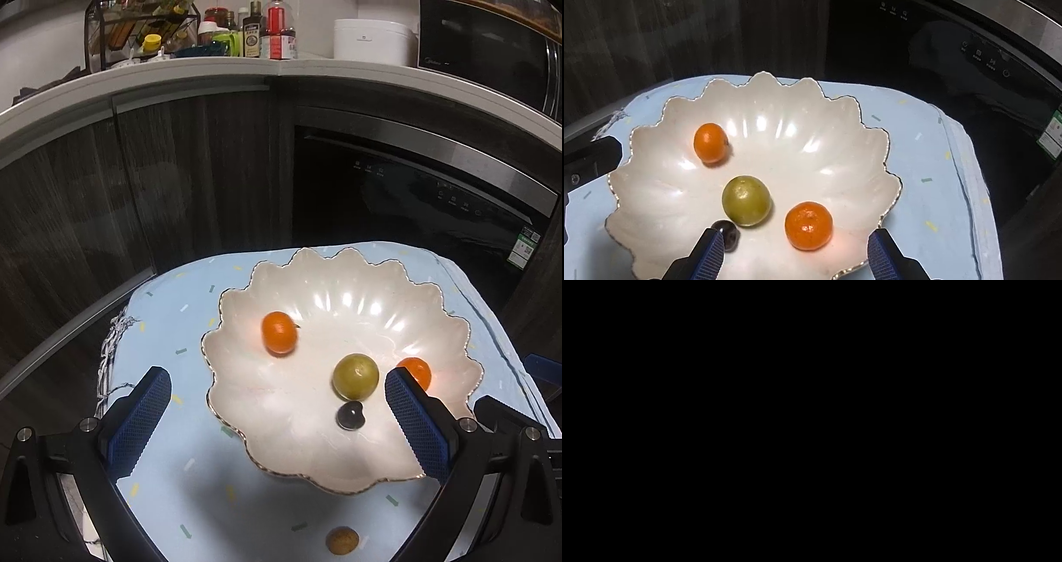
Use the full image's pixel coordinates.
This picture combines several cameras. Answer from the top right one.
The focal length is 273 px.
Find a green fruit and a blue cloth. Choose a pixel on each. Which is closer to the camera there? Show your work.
Green fruit: at (746, 200), depth ≈ 24.3 cm
Blue cloth: at (923, 164), depth ≈ 31.6 cm
Comparison: 24.3 < 31.6
Closer to the camera: green fruit
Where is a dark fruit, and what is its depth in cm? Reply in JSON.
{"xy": [730, 233], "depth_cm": 23.9}
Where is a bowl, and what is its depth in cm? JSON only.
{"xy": [651, 203], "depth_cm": 26.2}
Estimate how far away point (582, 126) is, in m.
0.48
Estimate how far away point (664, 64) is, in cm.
51.8
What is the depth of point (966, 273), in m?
0.22
